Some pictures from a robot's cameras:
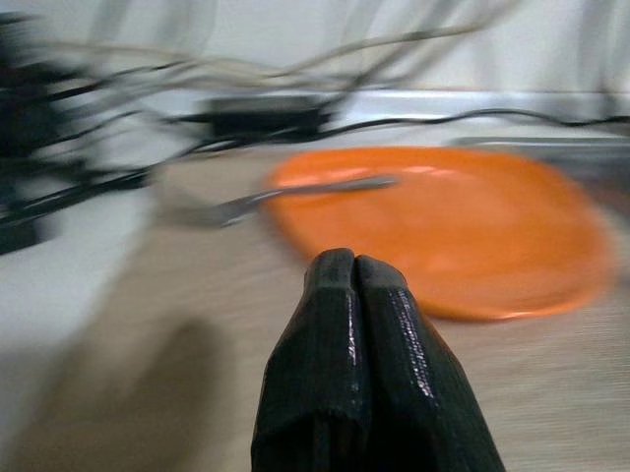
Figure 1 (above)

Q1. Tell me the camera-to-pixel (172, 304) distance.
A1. Roughly 204 mm.

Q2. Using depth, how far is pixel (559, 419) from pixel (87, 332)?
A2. Straight line: 209 mm.

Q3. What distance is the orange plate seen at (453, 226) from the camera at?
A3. That's 275 mm.

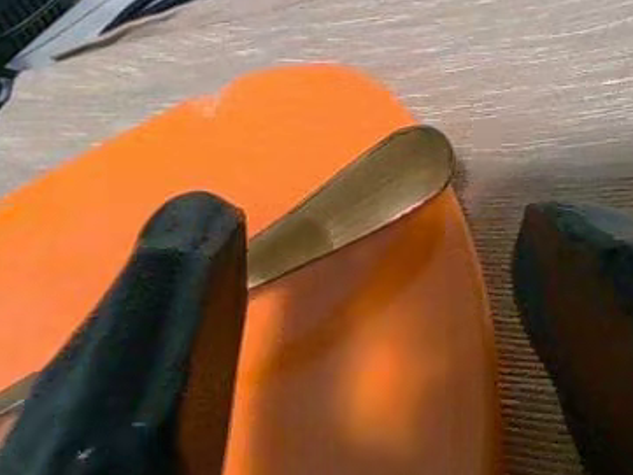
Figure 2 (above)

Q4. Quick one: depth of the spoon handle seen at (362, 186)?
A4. Approximately 131 mm.

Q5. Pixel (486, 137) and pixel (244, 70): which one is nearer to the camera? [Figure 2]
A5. Pixel (486, 137), I think.

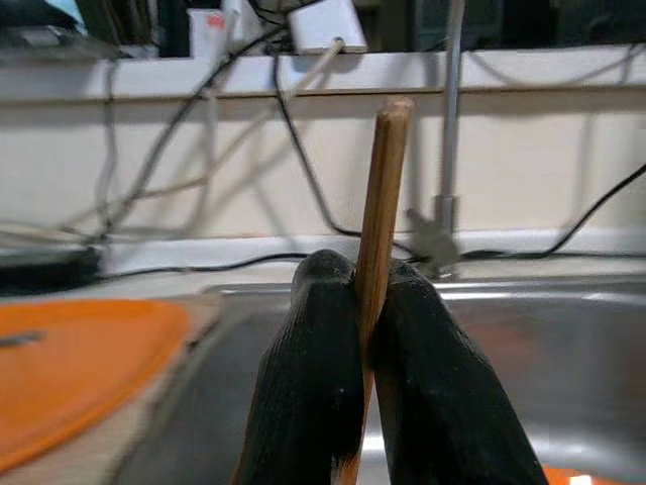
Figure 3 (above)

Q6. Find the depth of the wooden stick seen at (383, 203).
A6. Depth: 69 mm.

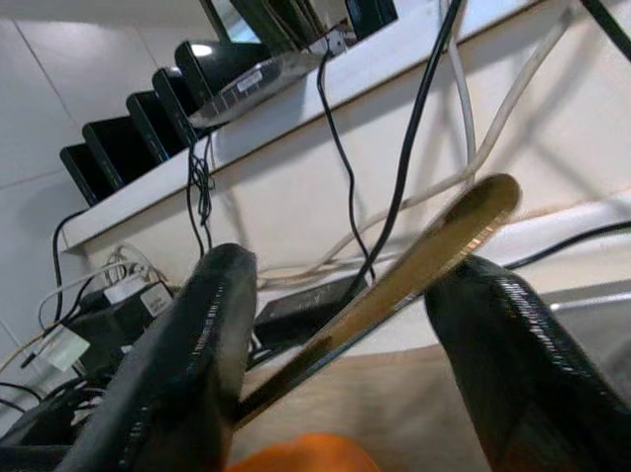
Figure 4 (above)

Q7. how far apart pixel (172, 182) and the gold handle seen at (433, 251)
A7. My estimate is 459 mm.

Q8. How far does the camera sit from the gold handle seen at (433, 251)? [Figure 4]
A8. Somewhere near 79 mm.

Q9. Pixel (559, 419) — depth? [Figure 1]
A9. That's 157 mm.

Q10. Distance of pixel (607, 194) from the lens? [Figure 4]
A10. Maybe 325 mm.

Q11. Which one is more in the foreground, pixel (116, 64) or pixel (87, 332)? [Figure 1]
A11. Pretty sure it's pixel (87, 332).

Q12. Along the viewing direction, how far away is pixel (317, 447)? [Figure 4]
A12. Looks like 250 mm.

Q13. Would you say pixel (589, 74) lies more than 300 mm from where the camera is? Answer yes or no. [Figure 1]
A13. yes

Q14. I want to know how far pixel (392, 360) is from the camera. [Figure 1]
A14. Roughly 62 mm.

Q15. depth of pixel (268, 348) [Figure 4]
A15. About 429 mm.

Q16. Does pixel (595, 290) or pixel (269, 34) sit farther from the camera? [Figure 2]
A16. I'd go with pixel (269, 34).

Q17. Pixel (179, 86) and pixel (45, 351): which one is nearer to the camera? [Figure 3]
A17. That's pixel (45, 351).

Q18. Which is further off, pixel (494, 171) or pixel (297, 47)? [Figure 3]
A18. Pixel (494, 171) sits farther back.

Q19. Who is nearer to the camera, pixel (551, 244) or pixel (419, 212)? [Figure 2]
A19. Pixel (551, 244) is the nearer one.

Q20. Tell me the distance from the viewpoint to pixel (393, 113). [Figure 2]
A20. Close to 156 mm.

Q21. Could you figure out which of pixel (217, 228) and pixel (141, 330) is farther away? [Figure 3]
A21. Pixel (217, 228) is the farther one.

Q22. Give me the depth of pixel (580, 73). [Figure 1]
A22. 503 mm or so.

